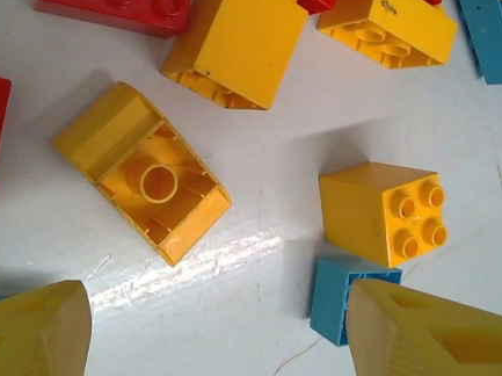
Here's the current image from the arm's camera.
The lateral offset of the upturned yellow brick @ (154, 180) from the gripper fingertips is 0.02 m left.
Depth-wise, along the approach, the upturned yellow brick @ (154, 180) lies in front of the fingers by 0.06 m.
